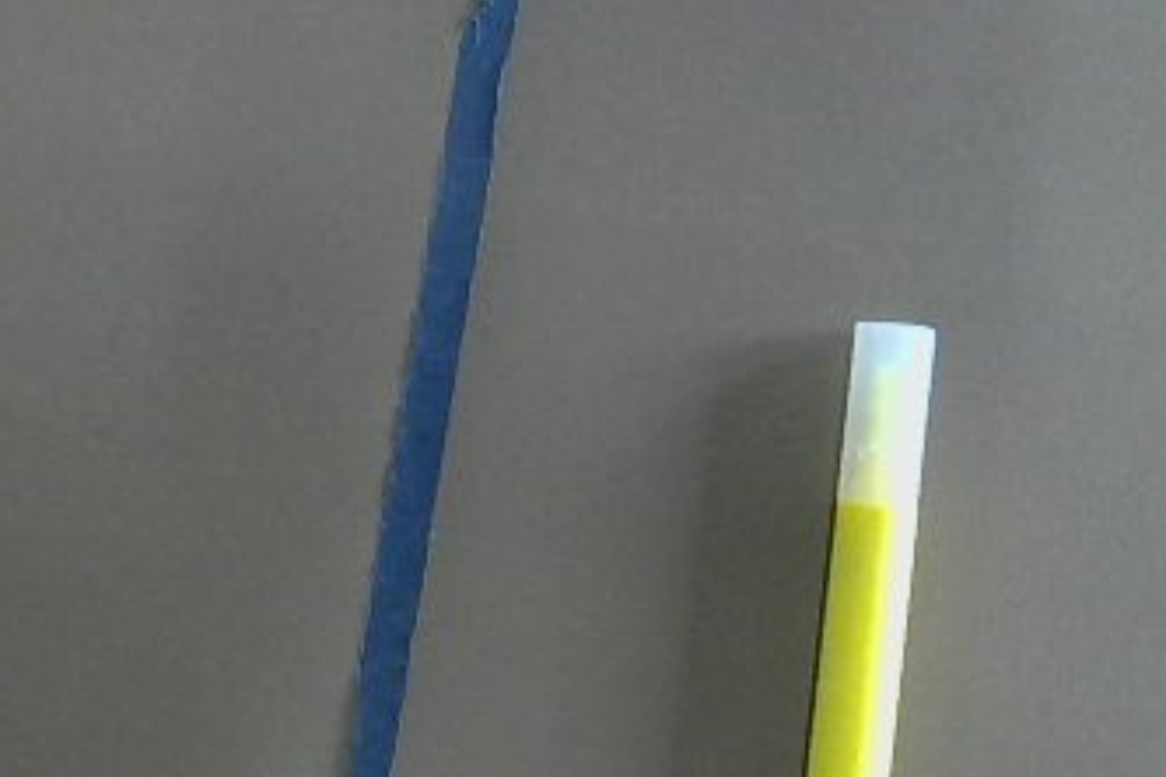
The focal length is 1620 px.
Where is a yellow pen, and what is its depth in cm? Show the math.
Position in the image: (859, 670)
Edge pixels: (817, 661), (901, 670)
Apparent size = sqrt((901 - 817)^2 + (670 - 661)^2) = 84 px
True size ≈ 1.6 cm
Depth = focal length * true size / apparent size = 1620 * 1.6 / 84 = 30.9 cm
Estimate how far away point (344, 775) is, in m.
0.32
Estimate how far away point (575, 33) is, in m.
0.33
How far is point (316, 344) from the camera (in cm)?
32.3
